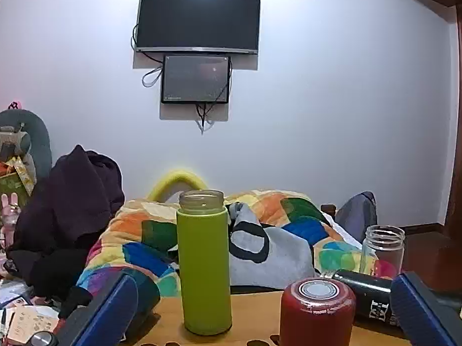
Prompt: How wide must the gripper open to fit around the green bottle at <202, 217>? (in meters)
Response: 0.059 meters.

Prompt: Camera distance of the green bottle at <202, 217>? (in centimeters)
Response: 33.5 centimeters.

